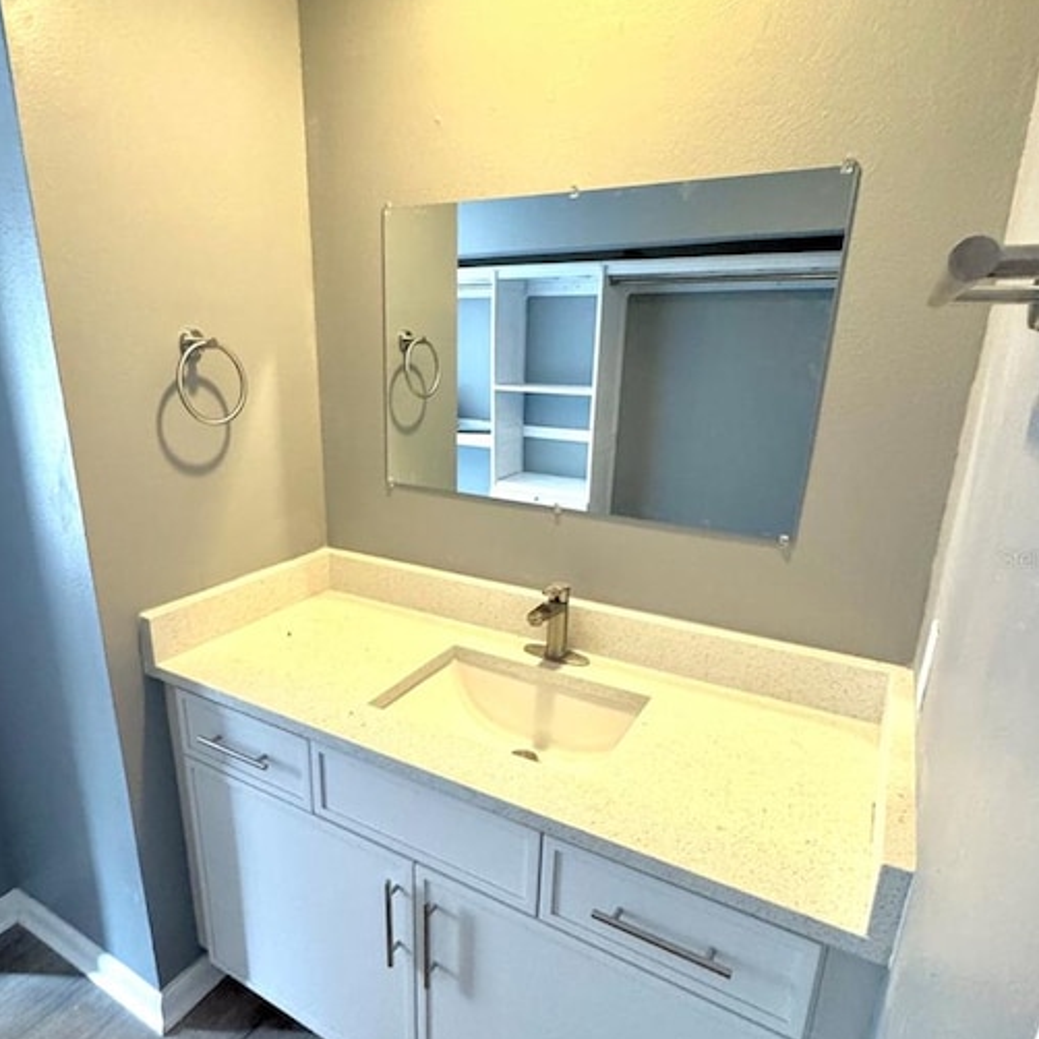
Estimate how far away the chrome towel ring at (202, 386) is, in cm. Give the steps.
Opposite edges: (211, 336), (211, 428)
Actual span ≈ 18.3 cm
Span in pixels = 428 - 336 = 92 px
Focal length ≈ 690 px
Depth = focal length * actual span / span in pixels = 690 * 18.3 / 92 = 137.2 cm
